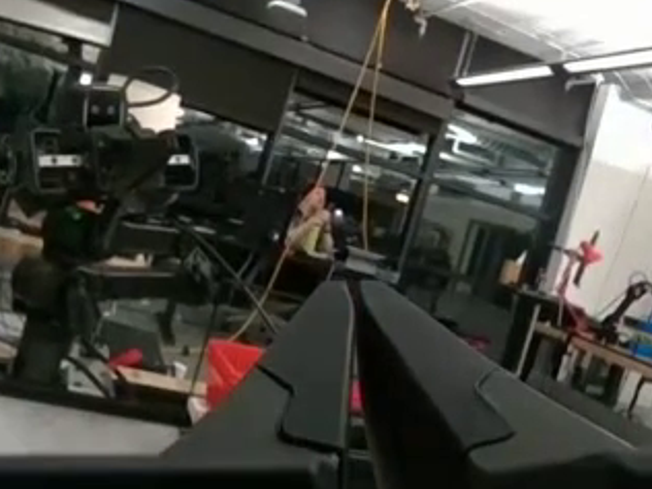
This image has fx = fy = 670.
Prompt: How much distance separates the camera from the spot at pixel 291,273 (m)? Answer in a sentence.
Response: The distance between the lens and the spot at pixel 291,273 is 4.52 m.

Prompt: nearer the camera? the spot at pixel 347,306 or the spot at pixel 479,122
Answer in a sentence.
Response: Of the spot at pixel 347,306 and the spot at pixel 479,122, nearest the camera position is the spot at pixel 347,306.

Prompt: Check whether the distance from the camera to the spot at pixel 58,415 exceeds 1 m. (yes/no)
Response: No.

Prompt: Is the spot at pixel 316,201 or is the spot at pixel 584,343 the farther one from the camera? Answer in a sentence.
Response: Of the spot at pixel 316,201 and the spot at pixel 584,343, the camera is farther from the spot at pixel 316,201.

